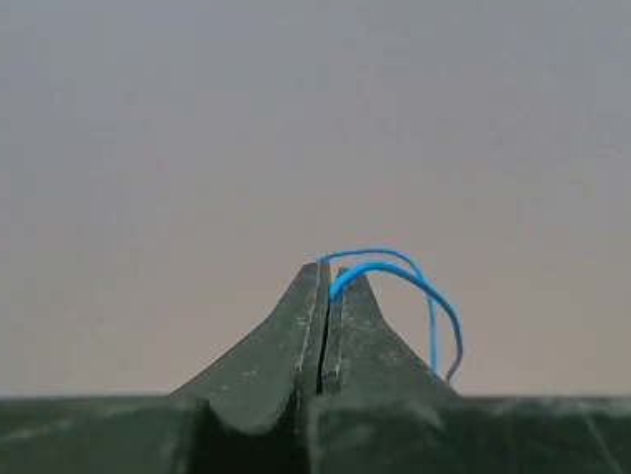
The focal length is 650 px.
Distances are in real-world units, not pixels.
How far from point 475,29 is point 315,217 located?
0.244 metres

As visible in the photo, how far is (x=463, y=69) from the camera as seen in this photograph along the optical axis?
0.604 m

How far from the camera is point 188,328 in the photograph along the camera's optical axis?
73.9 cm

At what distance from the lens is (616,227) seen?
713mm

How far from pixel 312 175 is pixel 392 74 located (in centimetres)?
12.8

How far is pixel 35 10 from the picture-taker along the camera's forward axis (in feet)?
1.791

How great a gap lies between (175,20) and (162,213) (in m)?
0.194

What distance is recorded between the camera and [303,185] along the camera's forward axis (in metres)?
0.657

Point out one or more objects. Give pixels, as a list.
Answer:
- thin blue wire [380, 263]

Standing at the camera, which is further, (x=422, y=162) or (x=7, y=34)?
(x=422, y=162)

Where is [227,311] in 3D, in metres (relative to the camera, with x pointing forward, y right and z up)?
(0.730, -0.096, -0.082)

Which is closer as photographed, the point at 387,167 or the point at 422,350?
the point at 387,167

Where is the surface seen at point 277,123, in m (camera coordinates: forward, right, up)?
(0.621, -0.036, 0.108)

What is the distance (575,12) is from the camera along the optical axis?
0.582m

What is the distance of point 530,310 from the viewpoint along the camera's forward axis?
0.765 metres

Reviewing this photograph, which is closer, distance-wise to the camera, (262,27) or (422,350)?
(262,27)

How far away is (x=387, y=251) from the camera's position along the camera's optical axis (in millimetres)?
686

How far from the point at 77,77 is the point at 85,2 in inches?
2.64
